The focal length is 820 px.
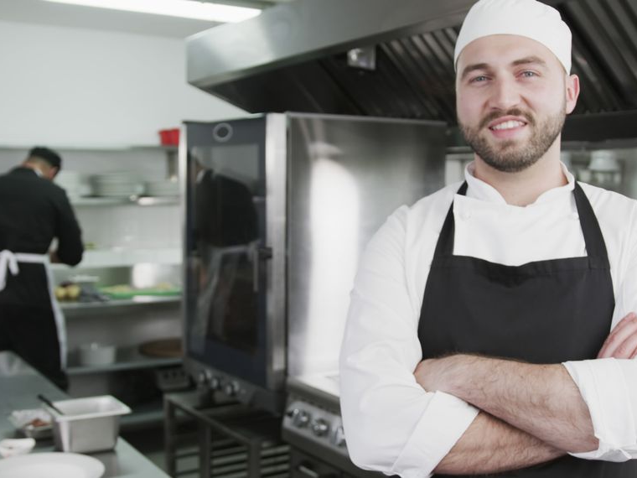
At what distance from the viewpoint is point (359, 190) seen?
318cm

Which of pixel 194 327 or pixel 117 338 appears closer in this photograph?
pixel 194 327

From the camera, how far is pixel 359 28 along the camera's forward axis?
8.69 ft

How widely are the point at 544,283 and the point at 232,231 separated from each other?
74.2 inches

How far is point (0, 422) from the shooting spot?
2567 millimetres

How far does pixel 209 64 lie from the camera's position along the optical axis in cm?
367

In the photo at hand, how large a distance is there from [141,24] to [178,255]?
179 cm

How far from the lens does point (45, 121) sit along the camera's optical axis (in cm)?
631

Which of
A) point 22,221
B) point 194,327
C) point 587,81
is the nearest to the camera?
point 587,81

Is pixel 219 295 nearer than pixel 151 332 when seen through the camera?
Yes

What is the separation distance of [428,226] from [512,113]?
304 millimetres

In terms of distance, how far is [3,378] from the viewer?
3.22 metres

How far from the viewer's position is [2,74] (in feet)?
20.2

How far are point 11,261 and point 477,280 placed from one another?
3723 millimetres

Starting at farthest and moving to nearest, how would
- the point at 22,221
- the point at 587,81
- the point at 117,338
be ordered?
the point at 117,338
the point at 22,221
the point at 587,81

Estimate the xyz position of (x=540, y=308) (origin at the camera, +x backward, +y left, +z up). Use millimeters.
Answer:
(-1600, -439, -137)

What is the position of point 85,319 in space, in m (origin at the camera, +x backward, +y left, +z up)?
(-5.98, 1.68, -0.58)

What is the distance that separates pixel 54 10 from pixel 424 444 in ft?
17.0

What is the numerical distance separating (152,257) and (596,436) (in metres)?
5.08

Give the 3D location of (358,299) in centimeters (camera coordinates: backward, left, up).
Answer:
(-169, -8, -13)

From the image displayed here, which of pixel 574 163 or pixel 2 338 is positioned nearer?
pixel 574 163

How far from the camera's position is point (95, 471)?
1967 millimetres

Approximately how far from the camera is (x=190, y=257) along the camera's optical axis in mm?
3675
